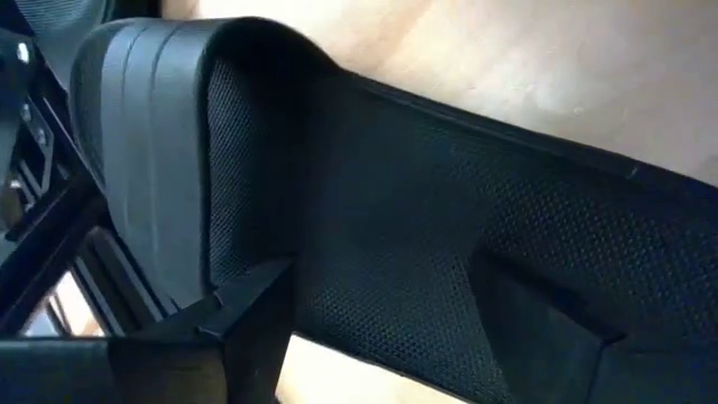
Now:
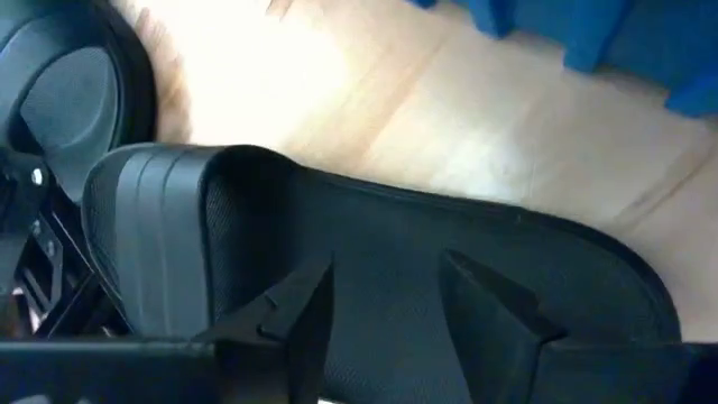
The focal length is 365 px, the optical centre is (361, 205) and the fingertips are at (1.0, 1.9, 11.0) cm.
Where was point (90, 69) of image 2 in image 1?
out of view
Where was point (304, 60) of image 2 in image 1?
out of view
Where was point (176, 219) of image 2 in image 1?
[168, 111]
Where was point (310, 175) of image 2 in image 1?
[342, 77]
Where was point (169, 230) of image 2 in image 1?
[159, 124]
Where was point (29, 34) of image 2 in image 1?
out of view
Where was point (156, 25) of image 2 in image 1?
out of view
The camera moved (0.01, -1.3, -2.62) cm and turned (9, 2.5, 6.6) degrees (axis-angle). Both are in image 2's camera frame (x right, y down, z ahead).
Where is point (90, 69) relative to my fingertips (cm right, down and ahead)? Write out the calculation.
In image 1: out of view, so can't triangulate
Depth ≈ 21.3 cm
Right of the camera ≈ -16.0 cm
Down from the camera ≈ -8.0 cm
Offset = (right, down, depth) − fingertips = (-16.0, -8.0, 21.3) − (1.0, 1.9, 11.0) = (-17.0, -9.9, 10.3) cm
Between the fingers? no
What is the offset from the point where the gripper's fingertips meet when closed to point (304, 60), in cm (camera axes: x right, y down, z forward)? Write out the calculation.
In image 1: out of view, so can't triangulate
Depth ≈ 17.2 cm
Right of the camera = (x − centre x) × depth ÷ focal length = (304 − 361) × 17.2 ÷ 365 = -2.7 cm
Down from the camera = (y − centre y) × depth ÷ focal length = (60 − 205) × 17.2 ÷ 365 = -6.8 cm
Offset = (right, down, depth) − fingertips = (-2.7, -6.8, 17.2) − (1.0, 1.9, 11.0) = (-3.7, -8.7, 6.2) cm
Between the fingers? no
